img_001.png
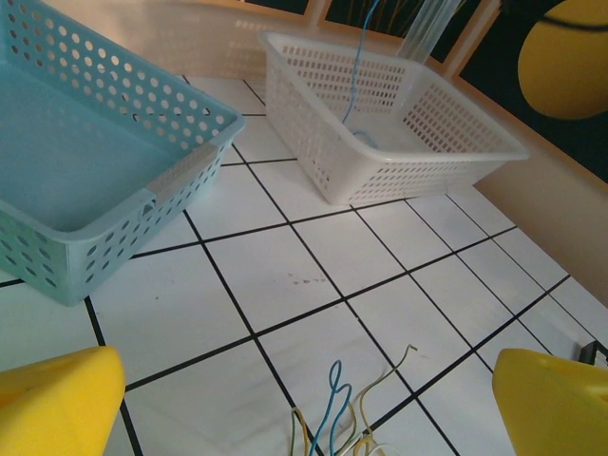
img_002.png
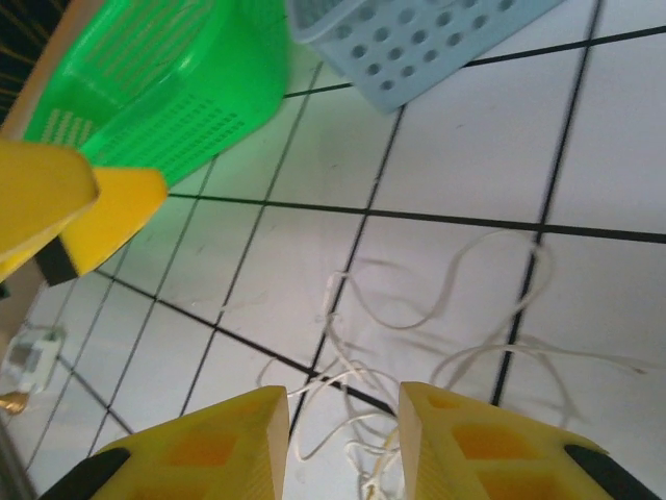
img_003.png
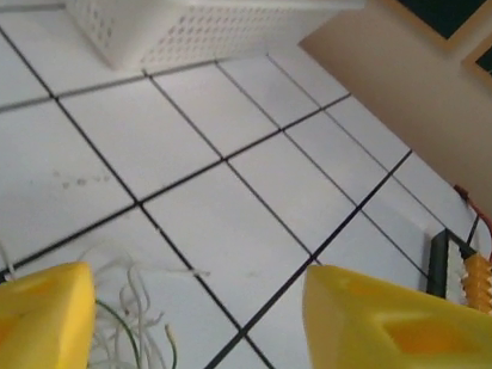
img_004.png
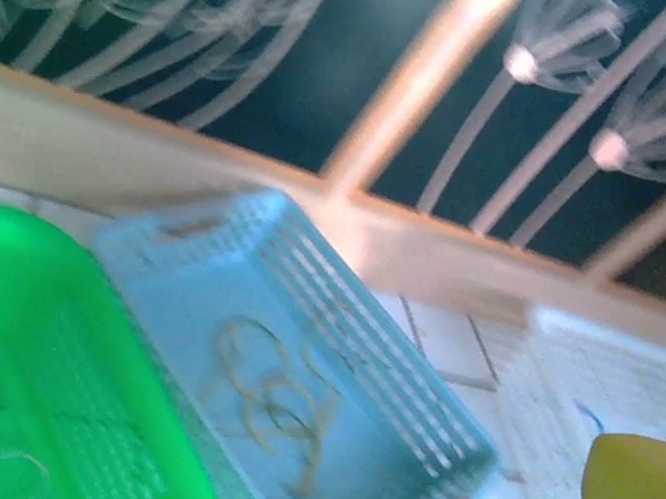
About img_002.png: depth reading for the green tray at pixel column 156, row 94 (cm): 27
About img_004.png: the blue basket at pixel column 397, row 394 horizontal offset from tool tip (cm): right 10
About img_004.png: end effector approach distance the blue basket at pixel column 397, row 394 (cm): 33
